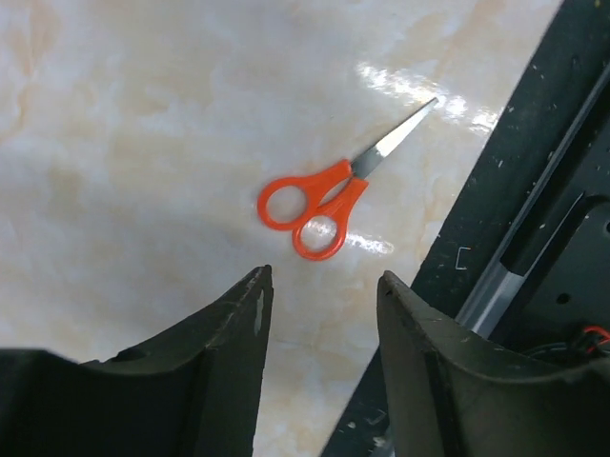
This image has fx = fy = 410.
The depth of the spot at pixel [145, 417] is 5cm.
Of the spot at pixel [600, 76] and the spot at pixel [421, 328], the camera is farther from the spot at pixel [600, 76].
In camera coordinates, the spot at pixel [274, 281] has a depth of 21cm.
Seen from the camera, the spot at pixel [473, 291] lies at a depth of 22cm.
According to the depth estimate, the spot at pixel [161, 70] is 17cm from the camera.
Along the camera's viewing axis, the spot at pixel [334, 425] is 24cm out.
